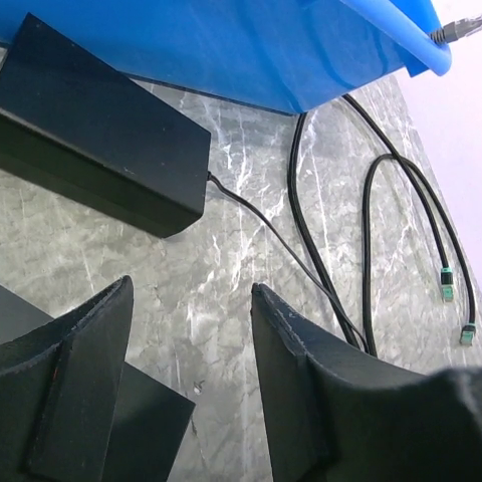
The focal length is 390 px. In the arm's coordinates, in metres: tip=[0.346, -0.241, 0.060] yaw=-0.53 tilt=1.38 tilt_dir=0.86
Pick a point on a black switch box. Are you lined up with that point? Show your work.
Black switch box: pixel (63, 121)
Going straight down, the gripper lands at: (115, 316)
Error right in the picture ≈ -0.052 m
Error up in the picture ≈ 0.066 m
Picture right, in the arm's axes = (cos(yaw), sin(yaw)) = (cos(-0.53), sin(-0.53)) = (0.863, -0.506)
Picture up, in the arm's axes = (-sin(yaw), cos(yaw)) = (0.506, 0.863)
Move = error right × picture right + error up × picture up = -0.052 × (0.863, -0.506) + 0.066 × (0.506, 0.863) = (-0.011, 0.083) m
Target = tip + move = (0.346, -0.241) + (-0.011, 0.083) = (0.335, -0.158) m
Distance to move = √((-0.011)² + 0.083²) = 0.084 m
Lined up (within 0.02 m)? 0.084 ≥ 0.02, so no
